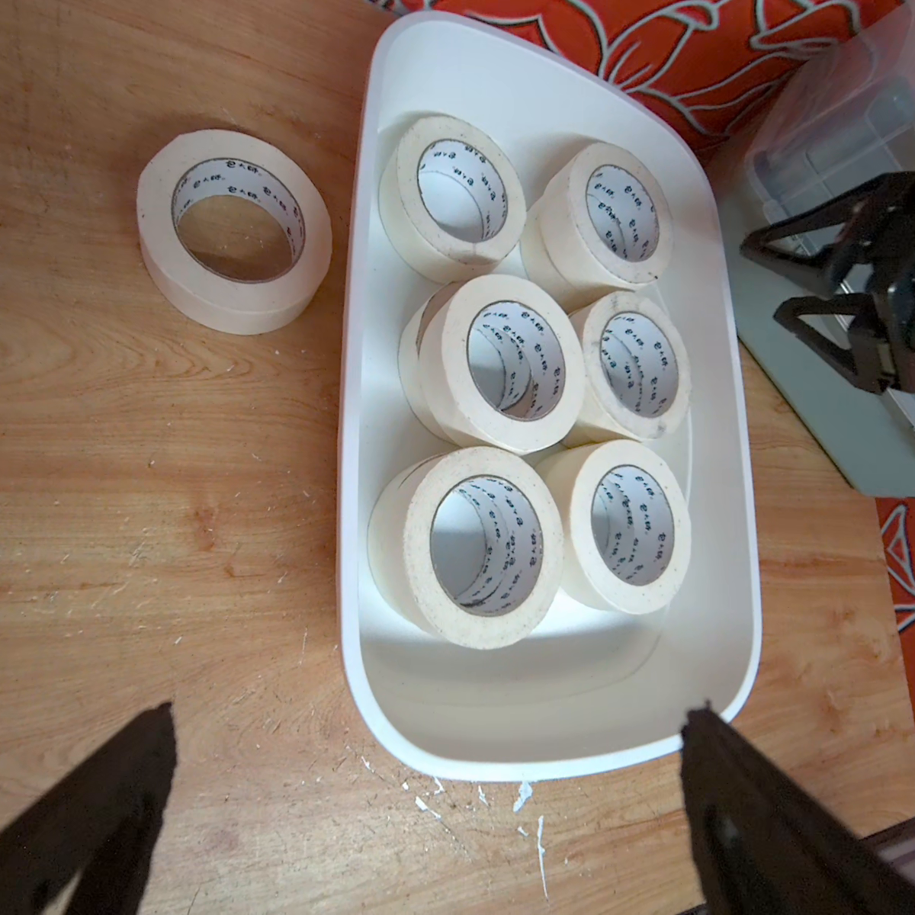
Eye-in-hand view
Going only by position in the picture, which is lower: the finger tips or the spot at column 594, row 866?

the spot at column 594, row 866

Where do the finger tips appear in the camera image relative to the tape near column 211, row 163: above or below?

below

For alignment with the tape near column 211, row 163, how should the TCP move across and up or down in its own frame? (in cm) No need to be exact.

left: 13 cm, then up: 9 cm

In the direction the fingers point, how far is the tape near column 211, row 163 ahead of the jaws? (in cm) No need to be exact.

30 cm

